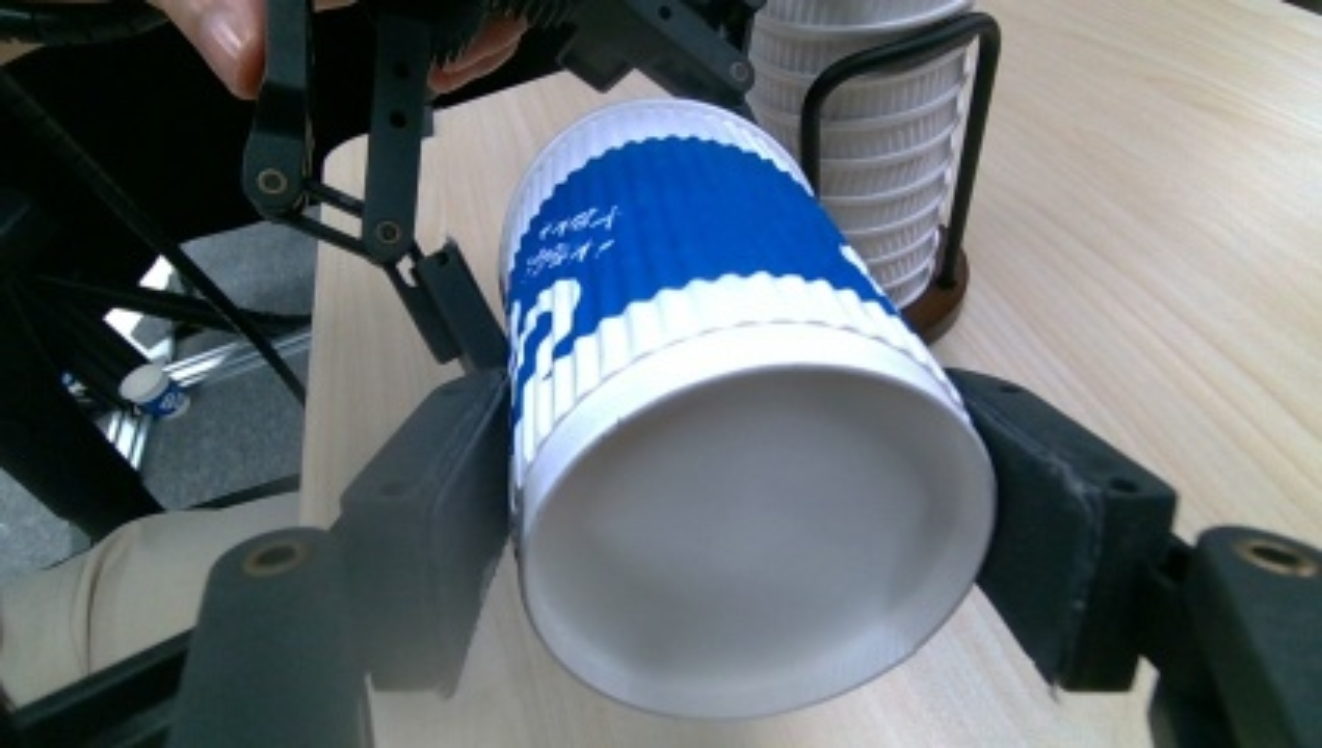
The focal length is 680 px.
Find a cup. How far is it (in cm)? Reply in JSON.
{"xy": [148, 388], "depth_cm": 128.7}
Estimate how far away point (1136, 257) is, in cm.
29.9
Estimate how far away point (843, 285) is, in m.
0.078
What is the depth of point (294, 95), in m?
0.128
